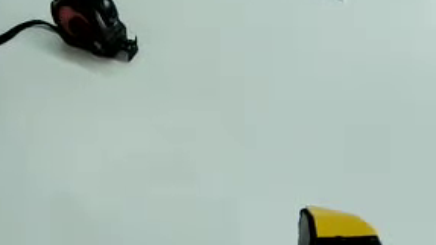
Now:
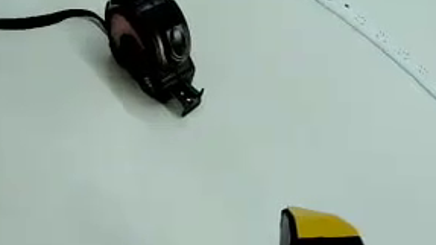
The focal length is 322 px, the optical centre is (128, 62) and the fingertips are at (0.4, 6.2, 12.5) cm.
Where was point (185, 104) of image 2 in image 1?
[128, 51]
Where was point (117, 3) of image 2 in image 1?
out of view
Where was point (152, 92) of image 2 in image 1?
[102, 51]
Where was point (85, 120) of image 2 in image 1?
[57, 93]
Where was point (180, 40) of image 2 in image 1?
[109, 8]
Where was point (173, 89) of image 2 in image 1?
[117, 43]
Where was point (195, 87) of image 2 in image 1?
[130, 39]
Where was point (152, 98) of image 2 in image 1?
[103, 57]
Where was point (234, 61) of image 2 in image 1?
[152, 18]
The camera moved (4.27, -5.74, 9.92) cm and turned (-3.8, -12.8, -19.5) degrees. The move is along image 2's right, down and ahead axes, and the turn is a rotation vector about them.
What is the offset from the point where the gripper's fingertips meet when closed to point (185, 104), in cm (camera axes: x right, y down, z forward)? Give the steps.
Match in image 1: (128, 51)
Lens distortion: small
With the camera's turn undone = (128, 51) rotated by (3.8, 12.8, 19.5) degrees = (207, 42)
Shift in y = 42 - 104 = -62 px
Pixels from centre = 42 - 62 = -20 px
Depth = (focal length · move down - pixels from centre · move ahead) / shift = (322 · (-5.74) - (-20) · 9.92) / (-62) = (-1848.28 - (-198.4)) / (-62) = -1649.88 / (-62) = 26.6 cm
Right of the camera = (x - centre x) · depth / focal length = (185 - 128) · 26.6 / 322 = 4.7 cm
Down from the camera = (y - centre y) · depth / focal length = (104 - 62) · 26.6 / 322 = 3.5 cm
Offset = (right, down, depth) - fingertips = (4.7, 3.5, 26.6) - (0.4, 6.2, 12.5) = (4.3, -2.7, 14.1) cm
Is that point where the fingertips would close? no
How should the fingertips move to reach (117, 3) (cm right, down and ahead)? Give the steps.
Match in image 1: out of view, so can't triangulate
Estimated depth ≈ 26.9 cm
Right of the camera = (x - centre x) · depth / focal length = (117 - 128) · 26.9 / 322 = -0.9 cm
Down from the camera = (y - centre y) · depth / focal length = (3 - 62) · 26.9 / 322 = -4.9 cm
Offset = (right, down, depth) - fingertips = (-0.9, -4.9, 26.9) - (0.4, 6.2, 12.5) = (-1.3, -11.1, 14.4) cm
Is that point where the fingertips would close? no
